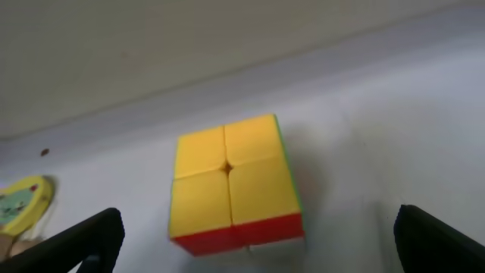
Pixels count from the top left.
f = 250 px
1. How far off is the small yellow-green toy @ (23, 204) from the hand's fingertips?
My estimate: 0.180 m.
2. Range to the yellow-topped puzzle cube @ (233, 184)?
0.110 m, roughly.
3. How far should the hand move laterally to line up with the yellow-topped puzzle cube @ (233, 184)?
It comes to 0.004 m left.
